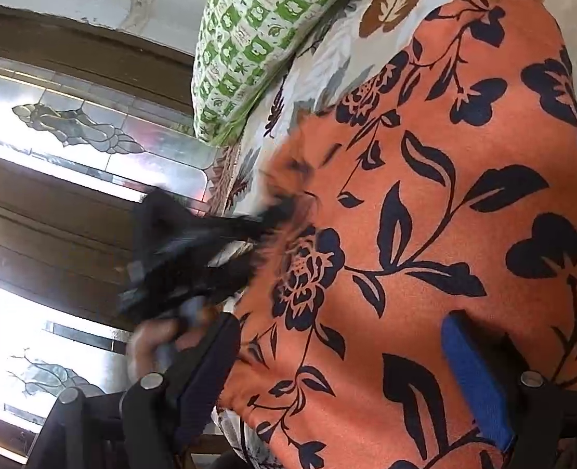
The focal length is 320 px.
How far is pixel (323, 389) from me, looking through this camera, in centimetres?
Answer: It's roughly 14.3 cm from the lens.
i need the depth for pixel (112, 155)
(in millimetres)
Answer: The camera is 919 mm from pixel (112, 155).
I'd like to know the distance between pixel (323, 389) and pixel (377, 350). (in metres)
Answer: Close to 0.038 m.
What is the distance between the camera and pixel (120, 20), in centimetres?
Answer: I'd estimate 87.1 cm.
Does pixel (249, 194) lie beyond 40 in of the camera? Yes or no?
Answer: no
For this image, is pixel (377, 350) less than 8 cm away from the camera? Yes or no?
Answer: no
